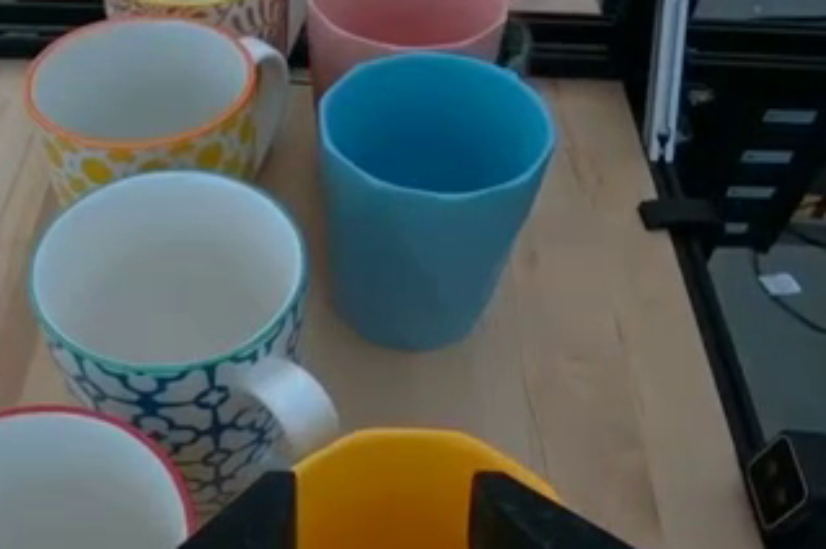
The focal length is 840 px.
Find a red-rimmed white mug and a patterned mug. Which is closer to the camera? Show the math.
Red-rimmed white mug: at (29, 511), depth ≈ 23.4 cm
Patterned mug: at (172, 257), depth ≈ 27.1 cm
Compare the depths: 23.4 < 27.1
Closer to the camera: red-rimmed white mug
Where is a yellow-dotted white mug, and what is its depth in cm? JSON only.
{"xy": [154, 91], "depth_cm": 34.2}
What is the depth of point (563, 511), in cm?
9.2
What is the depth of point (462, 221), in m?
0.304
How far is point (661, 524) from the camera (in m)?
0.492
